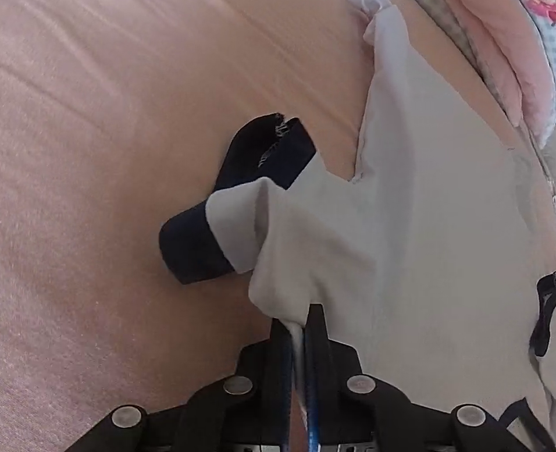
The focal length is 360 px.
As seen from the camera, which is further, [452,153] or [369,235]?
[452,153]

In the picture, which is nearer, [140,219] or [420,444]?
[420,444]

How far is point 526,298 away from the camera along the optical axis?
0.835ft

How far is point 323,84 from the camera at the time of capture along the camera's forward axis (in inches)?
8.93

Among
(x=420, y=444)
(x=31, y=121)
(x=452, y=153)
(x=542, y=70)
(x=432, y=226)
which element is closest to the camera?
(x=420, y=444)

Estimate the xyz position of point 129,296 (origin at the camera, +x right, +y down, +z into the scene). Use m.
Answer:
(-0.047, 0.023, 0.105)

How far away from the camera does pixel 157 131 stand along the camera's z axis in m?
0.136

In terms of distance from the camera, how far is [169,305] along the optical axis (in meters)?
0.113

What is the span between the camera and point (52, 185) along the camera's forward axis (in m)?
0.102

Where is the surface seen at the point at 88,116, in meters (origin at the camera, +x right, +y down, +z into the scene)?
(-0.073, -0.041, 0.119)

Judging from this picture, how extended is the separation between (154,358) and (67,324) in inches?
1.15

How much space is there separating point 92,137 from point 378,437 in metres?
0.129

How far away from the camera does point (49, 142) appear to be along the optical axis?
106 mm

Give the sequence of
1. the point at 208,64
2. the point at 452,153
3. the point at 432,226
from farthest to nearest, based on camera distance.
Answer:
1. the point at 452,153
2. the point at 432,226
3. the point at 208,64

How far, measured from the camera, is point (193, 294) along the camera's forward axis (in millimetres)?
120

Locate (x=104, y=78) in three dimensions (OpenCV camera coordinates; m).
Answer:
(-0.074, -0.061, 0.129)

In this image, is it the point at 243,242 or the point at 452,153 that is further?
the point at 452,153

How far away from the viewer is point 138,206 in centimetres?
11.9

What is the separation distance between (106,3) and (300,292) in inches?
6.68

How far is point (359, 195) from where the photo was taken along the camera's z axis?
0.178m

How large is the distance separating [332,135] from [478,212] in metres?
0.141

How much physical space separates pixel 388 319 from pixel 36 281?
14.1cm

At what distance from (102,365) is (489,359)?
21.7cm
